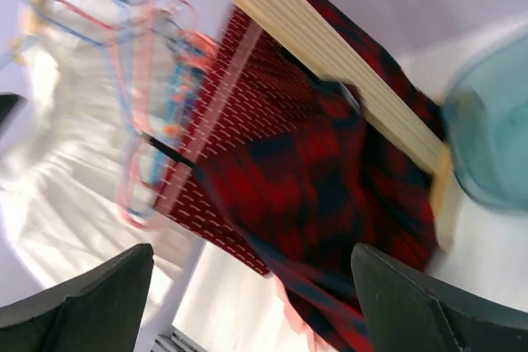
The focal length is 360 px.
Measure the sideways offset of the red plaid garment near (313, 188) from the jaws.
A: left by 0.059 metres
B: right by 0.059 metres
B: right by 0.059 metres
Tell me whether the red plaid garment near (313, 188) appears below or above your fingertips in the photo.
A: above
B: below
A: above
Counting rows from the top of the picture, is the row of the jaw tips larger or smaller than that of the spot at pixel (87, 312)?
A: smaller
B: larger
A: smaller
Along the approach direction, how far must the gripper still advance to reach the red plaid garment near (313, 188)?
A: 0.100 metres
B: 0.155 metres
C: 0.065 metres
B: 0.155 metres
